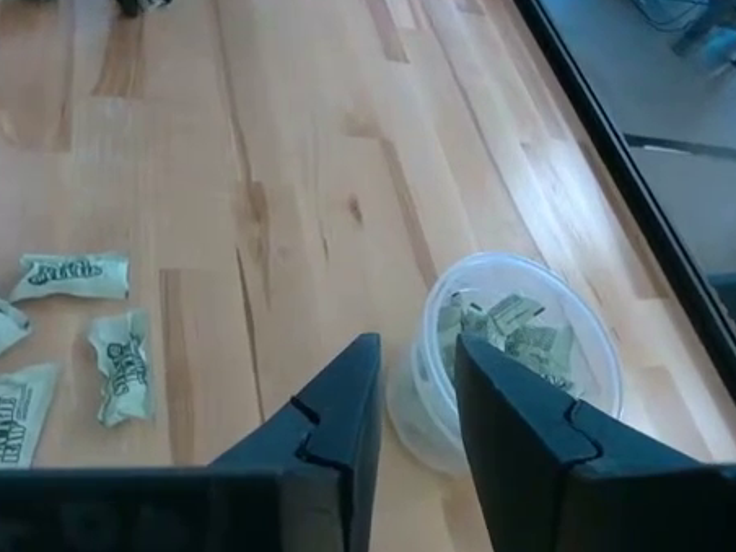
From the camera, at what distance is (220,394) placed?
26.9 cm

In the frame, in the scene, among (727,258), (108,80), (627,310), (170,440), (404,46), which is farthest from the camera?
(727,258)

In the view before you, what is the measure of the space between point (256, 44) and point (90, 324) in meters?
0.259

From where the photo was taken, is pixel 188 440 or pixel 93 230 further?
pixel 93 230

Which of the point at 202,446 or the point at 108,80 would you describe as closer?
the point at 202,446

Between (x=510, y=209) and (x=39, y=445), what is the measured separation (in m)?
0.344

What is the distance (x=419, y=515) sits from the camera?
0.273 m

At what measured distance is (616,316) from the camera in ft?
1.319

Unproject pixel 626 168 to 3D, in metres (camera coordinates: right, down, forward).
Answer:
(0.241, -0.100, 0.487)

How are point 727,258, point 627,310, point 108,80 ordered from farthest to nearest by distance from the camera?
point 727,258, point 627,310, point 108,80

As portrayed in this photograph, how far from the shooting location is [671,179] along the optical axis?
2.245m

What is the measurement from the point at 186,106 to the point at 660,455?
0.361m

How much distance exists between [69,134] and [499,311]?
26.7cm

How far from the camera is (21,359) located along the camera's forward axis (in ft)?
0.806

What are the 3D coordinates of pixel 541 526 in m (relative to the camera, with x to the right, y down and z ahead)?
(0.022, 0.032, 0.066)

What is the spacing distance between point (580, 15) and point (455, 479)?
3127 millimetres

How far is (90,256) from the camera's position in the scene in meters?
0.275

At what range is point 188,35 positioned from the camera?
392mm

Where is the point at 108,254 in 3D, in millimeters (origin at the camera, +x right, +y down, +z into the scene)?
(-138, -11, 283)

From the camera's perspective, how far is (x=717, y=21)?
291.4 cm

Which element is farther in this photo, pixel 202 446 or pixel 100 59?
pixel 100 59

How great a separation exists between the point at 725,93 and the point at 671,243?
316.8 centimetres

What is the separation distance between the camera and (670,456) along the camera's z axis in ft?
0.196
